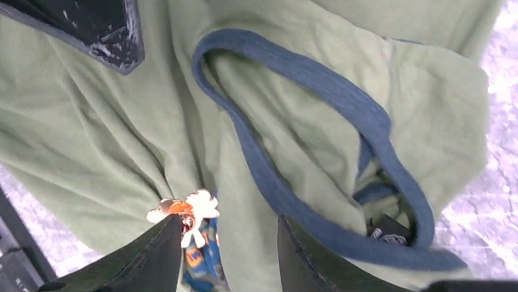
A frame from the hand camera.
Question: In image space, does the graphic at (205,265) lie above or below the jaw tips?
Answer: below

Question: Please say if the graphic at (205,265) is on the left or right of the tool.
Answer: left

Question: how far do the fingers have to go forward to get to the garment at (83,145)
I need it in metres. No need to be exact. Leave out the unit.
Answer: 0.10

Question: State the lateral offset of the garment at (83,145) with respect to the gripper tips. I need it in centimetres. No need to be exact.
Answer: left: 11

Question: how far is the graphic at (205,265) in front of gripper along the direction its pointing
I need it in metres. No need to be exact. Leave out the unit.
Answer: 0.04

